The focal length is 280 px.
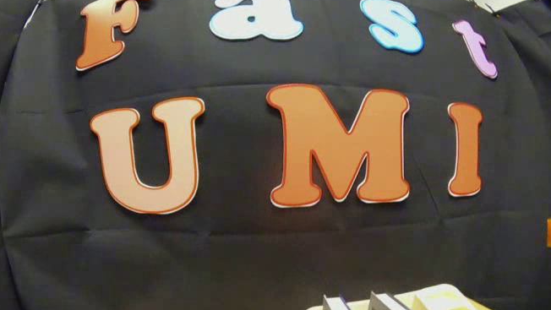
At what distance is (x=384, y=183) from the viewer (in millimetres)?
664

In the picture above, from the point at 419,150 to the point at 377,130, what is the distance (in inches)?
5.46

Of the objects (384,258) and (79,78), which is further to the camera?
(384,258)

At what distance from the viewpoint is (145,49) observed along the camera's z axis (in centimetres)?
60.1

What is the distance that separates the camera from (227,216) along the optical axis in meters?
0.622

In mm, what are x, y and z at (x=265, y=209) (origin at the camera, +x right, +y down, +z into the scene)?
(-22, 148, 635)

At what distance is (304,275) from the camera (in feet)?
2.174

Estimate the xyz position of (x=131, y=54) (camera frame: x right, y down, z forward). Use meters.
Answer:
(-0.352, -0.319, 0.594)

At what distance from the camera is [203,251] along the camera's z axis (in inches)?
24.30

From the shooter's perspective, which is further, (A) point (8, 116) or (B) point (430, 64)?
(B) point (430, 64)

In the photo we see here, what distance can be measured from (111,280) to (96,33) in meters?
0.815

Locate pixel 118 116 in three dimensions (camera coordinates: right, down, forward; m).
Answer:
(-0.373, -0.124, 0.578)

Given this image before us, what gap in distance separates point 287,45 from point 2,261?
3.328 feet

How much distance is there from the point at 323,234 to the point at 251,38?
0.596 metres

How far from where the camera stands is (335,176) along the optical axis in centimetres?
64.5

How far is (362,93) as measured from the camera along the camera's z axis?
647 mm

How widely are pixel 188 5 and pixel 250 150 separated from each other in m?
0.502

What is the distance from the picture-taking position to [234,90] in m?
0.630

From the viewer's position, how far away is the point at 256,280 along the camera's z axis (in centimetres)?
64.4

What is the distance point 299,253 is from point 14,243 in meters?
0.789
